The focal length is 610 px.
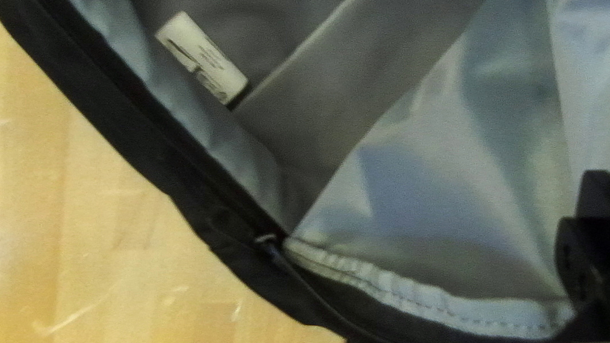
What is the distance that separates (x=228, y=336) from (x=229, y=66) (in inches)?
7.84

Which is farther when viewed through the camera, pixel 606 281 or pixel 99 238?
pixel 99 238

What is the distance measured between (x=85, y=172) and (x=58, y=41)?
5.61 inches

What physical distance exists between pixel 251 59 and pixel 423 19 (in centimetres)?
9.6

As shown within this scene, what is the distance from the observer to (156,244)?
38.9 centimetres

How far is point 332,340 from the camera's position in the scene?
46.0 centimetres

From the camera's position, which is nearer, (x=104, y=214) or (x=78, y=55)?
(x=78, y=55)

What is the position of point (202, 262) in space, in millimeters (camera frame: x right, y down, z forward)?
(-66, 60, 404)

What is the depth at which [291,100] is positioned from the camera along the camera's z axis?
1.108ft

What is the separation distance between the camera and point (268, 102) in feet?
1.106

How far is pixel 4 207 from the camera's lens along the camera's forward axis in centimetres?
35.6

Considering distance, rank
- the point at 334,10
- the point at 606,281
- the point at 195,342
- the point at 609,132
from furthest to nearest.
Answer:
1. the point at 195,342
2. the point at 334,10
3. the point at 609,132
4. the point at 606,281

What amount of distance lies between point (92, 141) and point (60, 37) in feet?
0.433

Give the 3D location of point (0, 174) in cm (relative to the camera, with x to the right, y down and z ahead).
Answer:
(-16.0, 0.3, 34.8)

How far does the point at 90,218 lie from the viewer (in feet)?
1.218

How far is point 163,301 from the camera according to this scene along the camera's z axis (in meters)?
0.406

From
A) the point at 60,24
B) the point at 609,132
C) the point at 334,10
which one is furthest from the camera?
the point at 334,10

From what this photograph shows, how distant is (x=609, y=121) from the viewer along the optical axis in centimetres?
14.0

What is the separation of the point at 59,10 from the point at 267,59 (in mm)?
126

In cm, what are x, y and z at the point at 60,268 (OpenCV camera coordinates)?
(-14.3, 5.8, 37.7)

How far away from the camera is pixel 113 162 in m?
0.362

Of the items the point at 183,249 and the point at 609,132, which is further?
the point at 183,249

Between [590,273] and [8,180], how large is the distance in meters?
0.318
